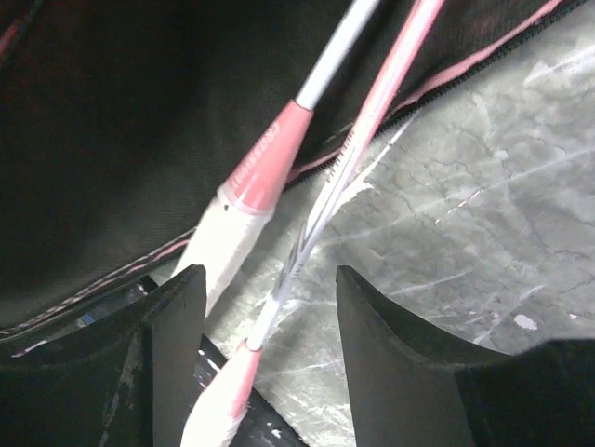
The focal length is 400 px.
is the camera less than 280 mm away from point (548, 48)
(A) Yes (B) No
(A) Yes
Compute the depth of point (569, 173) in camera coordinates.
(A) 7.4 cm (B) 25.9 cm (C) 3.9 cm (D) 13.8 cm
(D) 13.8 cm
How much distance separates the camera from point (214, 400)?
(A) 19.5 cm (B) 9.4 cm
(A) 19.5 cm
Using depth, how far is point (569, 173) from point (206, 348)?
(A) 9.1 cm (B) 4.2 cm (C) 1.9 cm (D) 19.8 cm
(D) 19.8 cm
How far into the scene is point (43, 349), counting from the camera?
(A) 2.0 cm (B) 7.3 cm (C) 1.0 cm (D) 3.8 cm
(B) 7.3 cm
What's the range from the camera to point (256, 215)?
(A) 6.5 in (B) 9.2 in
(A) 6.5 in
